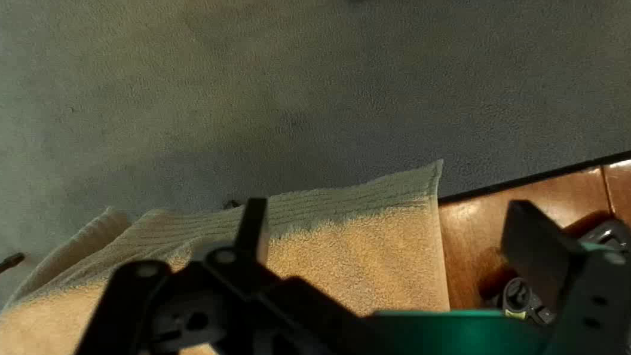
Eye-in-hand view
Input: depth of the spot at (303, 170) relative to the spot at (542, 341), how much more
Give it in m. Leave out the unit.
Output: 1.17
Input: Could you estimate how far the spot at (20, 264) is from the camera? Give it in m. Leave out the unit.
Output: 1.24
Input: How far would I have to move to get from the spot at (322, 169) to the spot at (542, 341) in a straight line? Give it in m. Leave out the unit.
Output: 1.18
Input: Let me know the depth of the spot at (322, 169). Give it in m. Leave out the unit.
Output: 1.26
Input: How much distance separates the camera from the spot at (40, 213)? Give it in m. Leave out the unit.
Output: 1.26
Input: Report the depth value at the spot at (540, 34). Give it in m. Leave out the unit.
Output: 1.18
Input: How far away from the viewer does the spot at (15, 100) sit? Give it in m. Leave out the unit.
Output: 1.18
